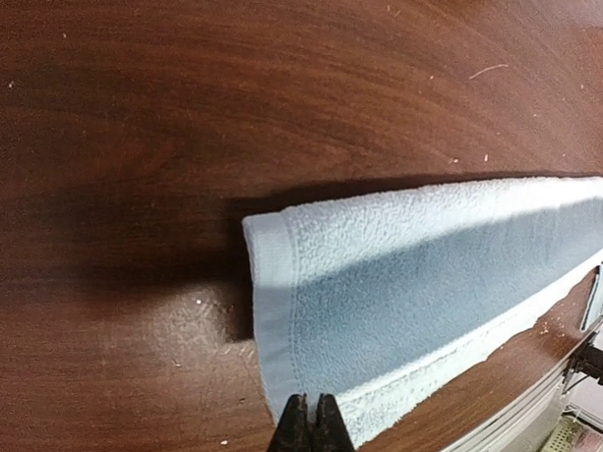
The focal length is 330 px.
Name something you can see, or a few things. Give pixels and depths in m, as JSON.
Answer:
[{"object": "towel", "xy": [427, 288], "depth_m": 0.177}]

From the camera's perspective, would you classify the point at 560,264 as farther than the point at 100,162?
Yes

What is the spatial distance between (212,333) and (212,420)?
5.3cm

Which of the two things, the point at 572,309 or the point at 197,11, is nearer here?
the point at 197,11

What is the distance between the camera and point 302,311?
5.59 inches

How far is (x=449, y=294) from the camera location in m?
0.19

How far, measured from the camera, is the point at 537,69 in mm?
212

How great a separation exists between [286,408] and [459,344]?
0.550 ft

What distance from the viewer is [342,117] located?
14.3 cm

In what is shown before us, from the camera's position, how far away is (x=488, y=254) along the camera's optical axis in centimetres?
20.4

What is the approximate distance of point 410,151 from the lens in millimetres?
164

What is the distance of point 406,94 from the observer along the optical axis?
15.6 cm

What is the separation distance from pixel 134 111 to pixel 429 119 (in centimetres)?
14.4

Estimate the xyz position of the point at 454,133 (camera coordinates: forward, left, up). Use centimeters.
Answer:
(17.7, -9.0, 5.6)

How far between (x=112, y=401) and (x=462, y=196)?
21.6 cm

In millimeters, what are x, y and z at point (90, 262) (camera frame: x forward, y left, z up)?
(108, 80, -13)

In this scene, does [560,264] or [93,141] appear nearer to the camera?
[93,141]

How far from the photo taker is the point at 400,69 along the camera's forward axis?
0.496ft
